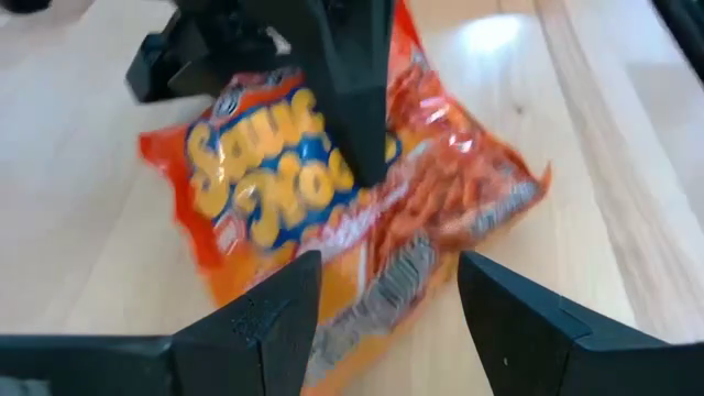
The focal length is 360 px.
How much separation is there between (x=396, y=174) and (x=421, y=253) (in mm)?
30

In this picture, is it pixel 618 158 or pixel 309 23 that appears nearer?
pixel 309 23

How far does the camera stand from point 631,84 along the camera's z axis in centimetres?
22.5

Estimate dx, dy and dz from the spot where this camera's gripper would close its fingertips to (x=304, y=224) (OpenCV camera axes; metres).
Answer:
(-0.026, -0.012, 0.003)

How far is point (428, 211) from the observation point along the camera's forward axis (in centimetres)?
12.8

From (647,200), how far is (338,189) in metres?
0.167

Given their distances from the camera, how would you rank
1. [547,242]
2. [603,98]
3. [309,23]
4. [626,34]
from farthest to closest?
1. [626,34]
2. [603,98]
3. [547,242]
4. [309,23]

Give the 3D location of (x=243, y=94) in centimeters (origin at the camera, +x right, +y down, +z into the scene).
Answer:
(-3.7, -3.6, 11.8)

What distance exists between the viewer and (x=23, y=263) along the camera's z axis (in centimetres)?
15.6

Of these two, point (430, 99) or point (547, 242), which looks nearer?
point (430, 99)

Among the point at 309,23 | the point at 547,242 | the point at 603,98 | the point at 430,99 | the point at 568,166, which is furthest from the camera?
the point at 603,98

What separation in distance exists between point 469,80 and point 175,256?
194 millimetres

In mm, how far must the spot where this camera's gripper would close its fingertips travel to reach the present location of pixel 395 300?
19

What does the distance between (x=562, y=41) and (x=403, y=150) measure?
0.194 metres

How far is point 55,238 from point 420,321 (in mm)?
169

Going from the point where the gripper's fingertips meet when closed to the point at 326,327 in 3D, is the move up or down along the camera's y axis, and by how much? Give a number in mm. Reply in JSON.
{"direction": "down", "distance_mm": 22}

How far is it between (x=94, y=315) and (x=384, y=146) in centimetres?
13.7

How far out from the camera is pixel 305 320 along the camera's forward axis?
8.5 centimetres

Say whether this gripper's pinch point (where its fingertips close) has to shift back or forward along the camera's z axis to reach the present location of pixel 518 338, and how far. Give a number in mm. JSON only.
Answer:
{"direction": "back", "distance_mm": 37}

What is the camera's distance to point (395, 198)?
12.7cm

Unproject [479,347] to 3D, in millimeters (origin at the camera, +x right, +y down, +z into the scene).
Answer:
(32, 38, 91)

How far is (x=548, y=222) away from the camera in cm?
17.2

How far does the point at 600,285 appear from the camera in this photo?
0.156 meters

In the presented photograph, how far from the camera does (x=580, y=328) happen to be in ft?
0.198

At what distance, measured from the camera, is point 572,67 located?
23.2cm

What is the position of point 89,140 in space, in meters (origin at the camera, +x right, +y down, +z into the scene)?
(-0.146, -0.034, 0.193)

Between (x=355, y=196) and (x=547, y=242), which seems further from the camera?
(x=547, y=242)
